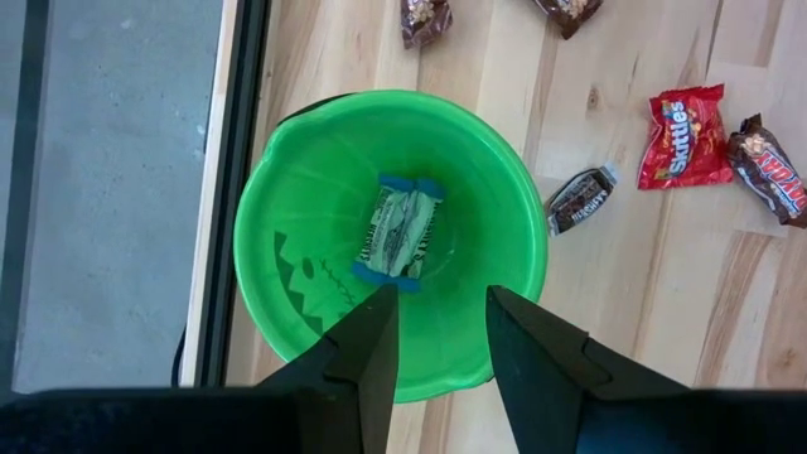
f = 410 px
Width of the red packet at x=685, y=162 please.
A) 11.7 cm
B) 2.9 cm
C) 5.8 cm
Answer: C
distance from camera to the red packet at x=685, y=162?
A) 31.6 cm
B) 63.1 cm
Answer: A
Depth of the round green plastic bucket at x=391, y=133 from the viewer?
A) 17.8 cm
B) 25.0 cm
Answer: B
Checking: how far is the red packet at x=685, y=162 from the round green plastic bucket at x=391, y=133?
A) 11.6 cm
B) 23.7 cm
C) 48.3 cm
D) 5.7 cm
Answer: B
